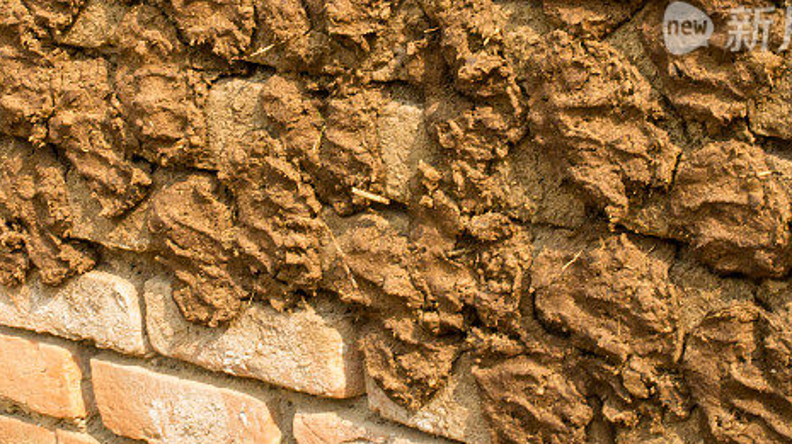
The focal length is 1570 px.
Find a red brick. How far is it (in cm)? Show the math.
Position in the image: (261, 346)
Edge pixels: (147, 320), (361, 370)
Span in the image = sqrt((361 - 147)**2 + (370 - 320)**2) = 220 px
Real span ~ 22.5 cm
Distance from the camera = focal length * real span / span in the image = 1570 * 22.5 / 220 = 160.6 cm
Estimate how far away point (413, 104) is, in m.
1.473
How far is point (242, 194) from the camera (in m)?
1.565
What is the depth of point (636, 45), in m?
1.352
